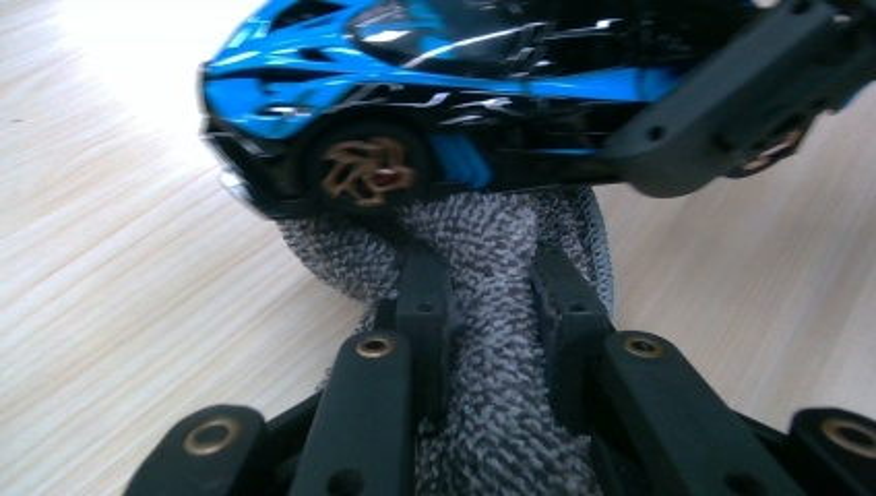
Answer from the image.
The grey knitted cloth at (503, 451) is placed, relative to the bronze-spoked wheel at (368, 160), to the right in this shot.
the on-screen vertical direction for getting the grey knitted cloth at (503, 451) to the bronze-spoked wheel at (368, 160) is up
